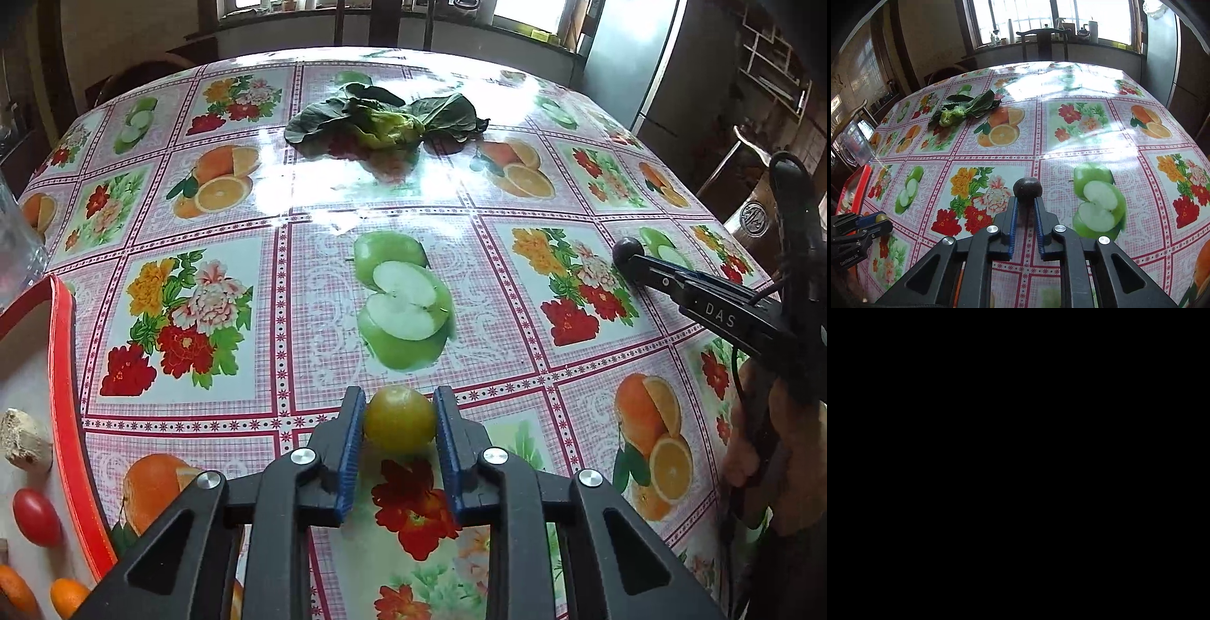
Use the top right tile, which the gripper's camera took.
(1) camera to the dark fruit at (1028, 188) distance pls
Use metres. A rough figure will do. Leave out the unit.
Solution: 0.12
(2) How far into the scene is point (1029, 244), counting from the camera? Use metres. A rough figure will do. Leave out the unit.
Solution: 0.11
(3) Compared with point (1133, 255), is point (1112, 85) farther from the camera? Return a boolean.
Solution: True
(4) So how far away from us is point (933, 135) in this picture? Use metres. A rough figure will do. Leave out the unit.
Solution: 0.25
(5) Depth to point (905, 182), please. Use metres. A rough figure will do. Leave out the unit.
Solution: 0.18
